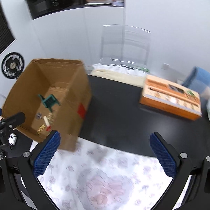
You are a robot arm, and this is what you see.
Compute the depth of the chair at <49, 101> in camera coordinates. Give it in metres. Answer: approx. 0.462 m
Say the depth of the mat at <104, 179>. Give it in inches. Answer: approx. 13.7 in
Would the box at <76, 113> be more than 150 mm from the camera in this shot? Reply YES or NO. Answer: YES
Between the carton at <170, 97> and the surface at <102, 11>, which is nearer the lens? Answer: the carton at <170, 97>
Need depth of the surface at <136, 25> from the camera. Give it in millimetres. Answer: approx. 803 mm
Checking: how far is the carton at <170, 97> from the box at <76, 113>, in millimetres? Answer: approx. 410 mm
